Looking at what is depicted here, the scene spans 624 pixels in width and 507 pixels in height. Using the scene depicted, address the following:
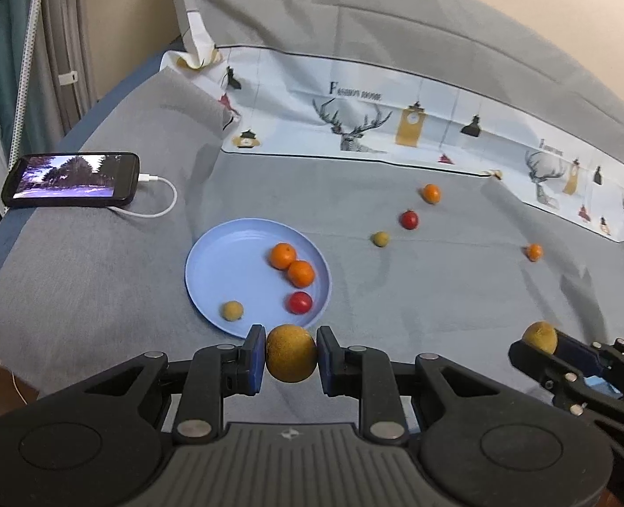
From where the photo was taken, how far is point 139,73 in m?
0.455

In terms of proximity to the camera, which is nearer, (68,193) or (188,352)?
(68,193)

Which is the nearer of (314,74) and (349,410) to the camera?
(349,410)

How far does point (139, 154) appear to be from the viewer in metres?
0.351

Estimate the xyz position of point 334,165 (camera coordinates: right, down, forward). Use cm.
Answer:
(4.7, -17.9, 65.7)

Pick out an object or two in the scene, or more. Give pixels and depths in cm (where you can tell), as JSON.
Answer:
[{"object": "red tomato", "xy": [299, 302], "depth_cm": 42.0}, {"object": "deer-print band", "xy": [368, 121]}, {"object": "blue plate", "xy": [213, 262], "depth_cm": 44.0}, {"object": "grey cloth", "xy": [434, 293], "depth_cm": 50.7}, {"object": "brown round fruit", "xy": [291, 359], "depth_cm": 12.5}, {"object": "small tan fruit", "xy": [231, 310], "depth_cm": 39.1}]

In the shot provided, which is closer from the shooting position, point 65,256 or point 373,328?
point 65,256

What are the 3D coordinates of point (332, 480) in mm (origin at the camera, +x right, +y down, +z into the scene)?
(4, 39, 47)

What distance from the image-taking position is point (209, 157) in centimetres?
50.5

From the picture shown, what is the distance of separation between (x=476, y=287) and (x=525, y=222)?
0.281 meters

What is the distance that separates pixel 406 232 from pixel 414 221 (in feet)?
0.075

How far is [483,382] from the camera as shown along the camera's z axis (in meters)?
0.077

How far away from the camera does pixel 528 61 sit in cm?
59.7

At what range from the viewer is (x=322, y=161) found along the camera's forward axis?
65.8 centimetres

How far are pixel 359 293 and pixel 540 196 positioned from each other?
724mm

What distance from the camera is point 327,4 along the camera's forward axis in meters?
0.542

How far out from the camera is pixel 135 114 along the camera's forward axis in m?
0.364

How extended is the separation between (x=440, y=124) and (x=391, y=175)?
22.1cm
